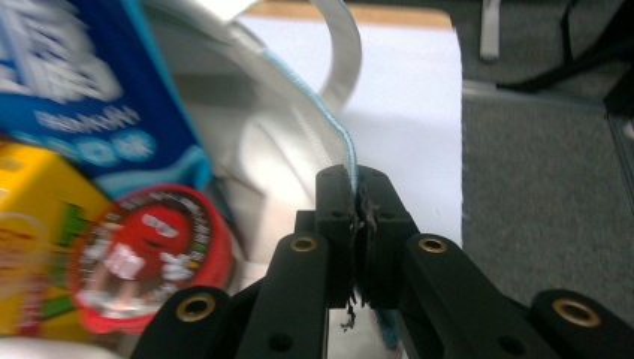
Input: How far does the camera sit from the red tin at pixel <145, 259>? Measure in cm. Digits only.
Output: 13.4
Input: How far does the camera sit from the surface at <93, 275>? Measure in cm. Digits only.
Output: 13.2
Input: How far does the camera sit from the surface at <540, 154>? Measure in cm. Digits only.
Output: 102.5
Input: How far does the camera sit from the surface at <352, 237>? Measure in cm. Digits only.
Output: 7.8
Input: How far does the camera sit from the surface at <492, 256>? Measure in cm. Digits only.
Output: 85.2
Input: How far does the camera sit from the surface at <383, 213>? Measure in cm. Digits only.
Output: 7.9
